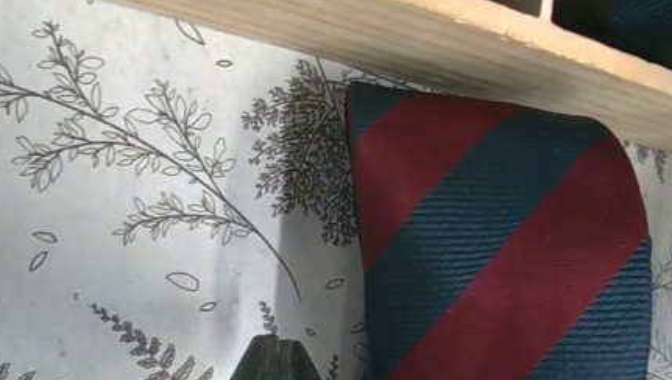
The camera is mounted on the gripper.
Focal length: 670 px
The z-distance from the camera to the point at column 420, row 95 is 7.2 inches.
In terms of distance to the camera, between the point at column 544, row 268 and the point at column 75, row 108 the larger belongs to the point at column 544, row 268.
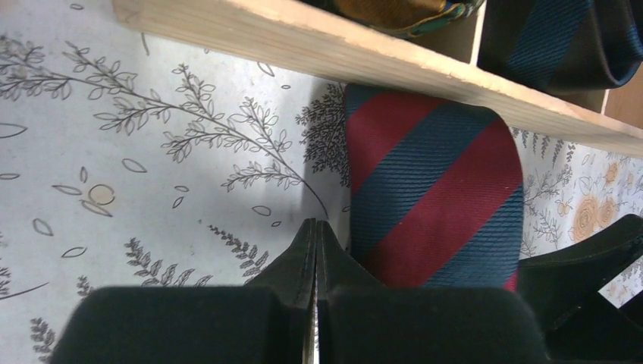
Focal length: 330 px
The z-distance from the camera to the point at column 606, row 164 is 11.5 inches.
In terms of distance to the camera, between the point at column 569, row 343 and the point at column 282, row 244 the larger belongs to the point at column 569, row 343.
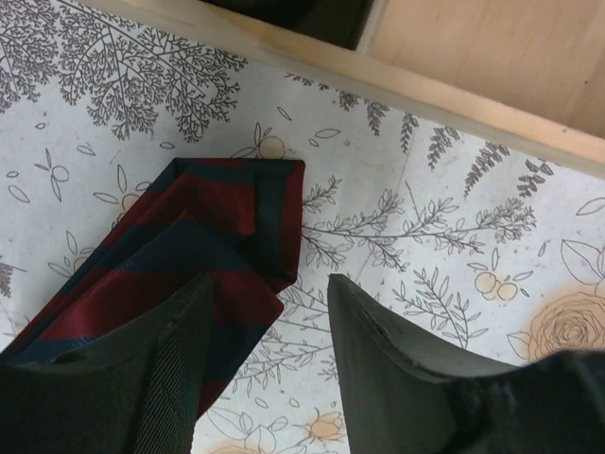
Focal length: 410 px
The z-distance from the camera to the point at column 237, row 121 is 6.1 inches.
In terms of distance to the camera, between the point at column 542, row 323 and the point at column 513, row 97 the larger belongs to the point at column 542, row 323.
